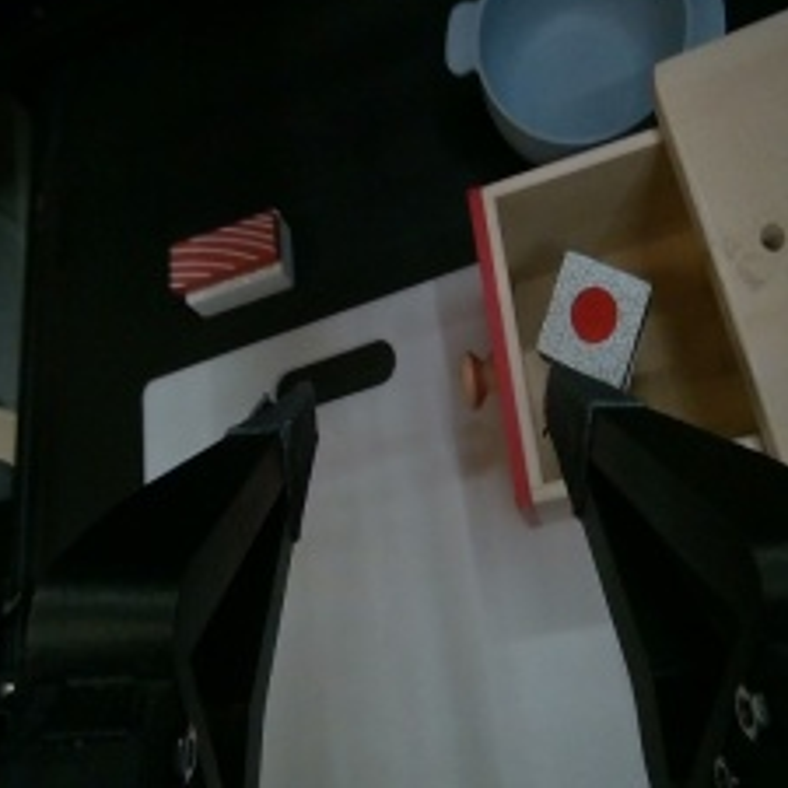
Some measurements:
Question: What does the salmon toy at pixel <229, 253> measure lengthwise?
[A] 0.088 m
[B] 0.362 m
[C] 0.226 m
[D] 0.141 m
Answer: A

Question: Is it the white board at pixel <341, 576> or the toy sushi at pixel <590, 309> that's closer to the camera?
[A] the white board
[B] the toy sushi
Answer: B

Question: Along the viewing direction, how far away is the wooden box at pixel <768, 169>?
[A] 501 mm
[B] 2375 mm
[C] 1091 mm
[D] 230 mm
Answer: D

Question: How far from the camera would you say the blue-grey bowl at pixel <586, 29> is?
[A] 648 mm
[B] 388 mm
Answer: B

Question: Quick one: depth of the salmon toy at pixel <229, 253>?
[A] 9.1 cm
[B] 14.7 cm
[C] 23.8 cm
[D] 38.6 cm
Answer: D

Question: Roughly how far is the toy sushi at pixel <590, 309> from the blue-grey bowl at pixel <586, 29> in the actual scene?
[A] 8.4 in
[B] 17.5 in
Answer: A

